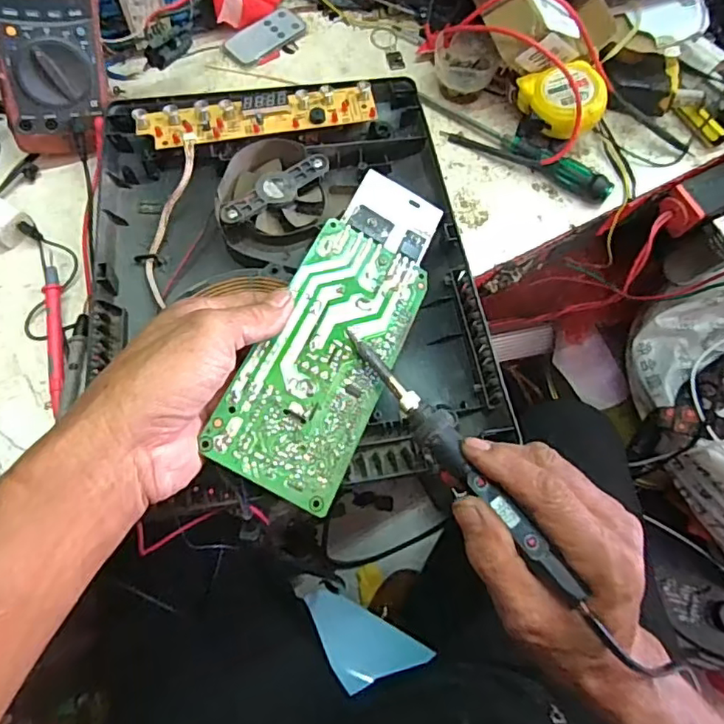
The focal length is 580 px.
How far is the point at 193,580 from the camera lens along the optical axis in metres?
0.608

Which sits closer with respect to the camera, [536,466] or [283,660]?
[536,466]

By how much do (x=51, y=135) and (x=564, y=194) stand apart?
1.472 feet

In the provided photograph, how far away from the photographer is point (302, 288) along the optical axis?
0.364 metres

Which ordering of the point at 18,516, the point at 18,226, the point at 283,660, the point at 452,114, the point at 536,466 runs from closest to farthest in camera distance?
the point at 18,516 < the point at 536,466 < the point at 18,226 < the point at 452,114 < the point at 283,660

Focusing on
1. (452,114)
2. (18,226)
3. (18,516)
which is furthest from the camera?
(452,114)

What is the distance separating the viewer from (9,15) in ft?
1.309

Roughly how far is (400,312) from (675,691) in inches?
10.18

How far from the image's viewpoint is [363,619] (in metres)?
0.669

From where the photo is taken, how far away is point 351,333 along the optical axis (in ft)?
1.203

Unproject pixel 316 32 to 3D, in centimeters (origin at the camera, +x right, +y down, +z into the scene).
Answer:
(-4.9, -35.7, 56.7)

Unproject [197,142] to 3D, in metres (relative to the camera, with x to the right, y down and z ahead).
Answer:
(-0.137, -0.186, 0.455)

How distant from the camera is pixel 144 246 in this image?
44.6cm

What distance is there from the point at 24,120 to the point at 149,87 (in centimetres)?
13.0

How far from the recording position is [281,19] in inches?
21.87

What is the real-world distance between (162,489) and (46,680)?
0.564 metres

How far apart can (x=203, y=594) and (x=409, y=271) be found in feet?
1.329

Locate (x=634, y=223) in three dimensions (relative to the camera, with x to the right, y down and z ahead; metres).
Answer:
(0.278, -0.145, 0.569)

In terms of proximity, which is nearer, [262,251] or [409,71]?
[262,251]

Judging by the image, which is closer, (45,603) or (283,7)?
(45,603)

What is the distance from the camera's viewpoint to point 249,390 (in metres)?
0.342

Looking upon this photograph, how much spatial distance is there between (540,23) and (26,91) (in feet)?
1.400

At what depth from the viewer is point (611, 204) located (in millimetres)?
499
